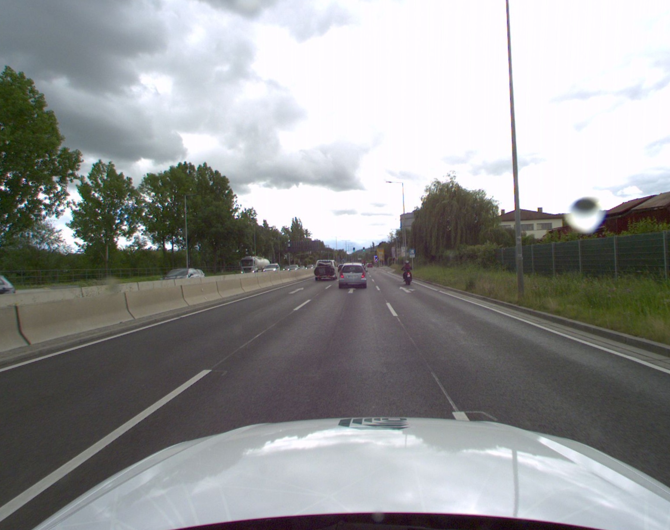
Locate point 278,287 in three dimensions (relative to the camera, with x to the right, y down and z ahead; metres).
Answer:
(-3.68, 1.51, 28.98)

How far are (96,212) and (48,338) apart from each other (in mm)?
51927

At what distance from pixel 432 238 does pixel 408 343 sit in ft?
148

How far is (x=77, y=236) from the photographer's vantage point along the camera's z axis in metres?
52.6

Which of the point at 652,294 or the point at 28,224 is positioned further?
the point at 28,224

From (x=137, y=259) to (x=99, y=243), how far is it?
14.1 metres

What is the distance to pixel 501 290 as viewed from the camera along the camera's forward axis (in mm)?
15693

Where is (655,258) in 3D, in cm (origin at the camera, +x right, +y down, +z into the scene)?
(999, -18, 1222)

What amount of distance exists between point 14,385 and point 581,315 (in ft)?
34.7

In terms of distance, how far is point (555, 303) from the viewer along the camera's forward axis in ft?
36.3

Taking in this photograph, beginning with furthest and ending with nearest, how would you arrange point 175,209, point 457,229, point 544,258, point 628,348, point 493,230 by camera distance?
point 175,209
point 457,229
point 493,230
point 544,258
point 628,348

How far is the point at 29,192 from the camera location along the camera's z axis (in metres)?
39.0

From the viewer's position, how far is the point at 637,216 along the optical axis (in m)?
17.9

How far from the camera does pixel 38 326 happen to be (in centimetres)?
858

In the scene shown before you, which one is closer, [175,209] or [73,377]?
[73,377]

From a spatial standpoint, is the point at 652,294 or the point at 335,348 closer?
the point at 335,348

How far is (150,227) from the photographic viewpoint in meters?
63.4

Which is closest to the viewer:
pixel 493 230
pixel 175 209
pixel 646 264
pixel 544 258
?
pixel 646 264

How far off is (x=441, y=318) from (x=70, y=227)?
5383cm

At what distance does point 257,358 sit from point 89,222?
52.8 m

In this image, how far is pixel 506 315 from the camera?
1153 centimetres

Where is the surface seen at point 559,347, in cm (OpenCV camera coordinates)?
(393, 142, 701)

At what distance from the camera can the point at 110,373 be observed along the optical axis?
20.6 ft
